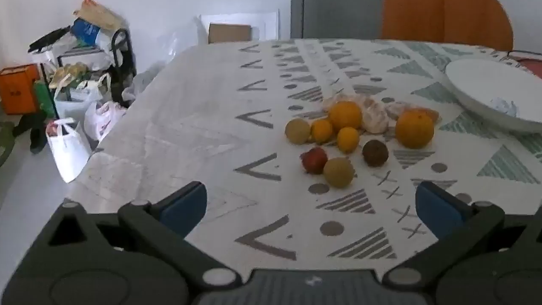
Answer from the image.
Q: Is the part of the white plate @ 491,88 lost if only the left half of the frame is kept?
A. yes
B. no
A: A.
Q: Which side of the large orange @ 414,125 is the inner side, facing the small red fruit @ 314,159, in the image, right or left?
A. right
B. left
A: B.
